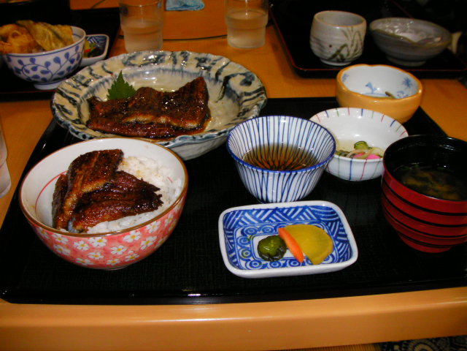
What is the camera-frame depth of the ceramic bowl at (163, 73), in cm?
61.7
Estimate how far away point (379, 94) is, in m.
0.65
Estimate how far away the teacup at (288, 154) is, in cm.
54.0
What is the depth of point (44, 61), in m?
0.71
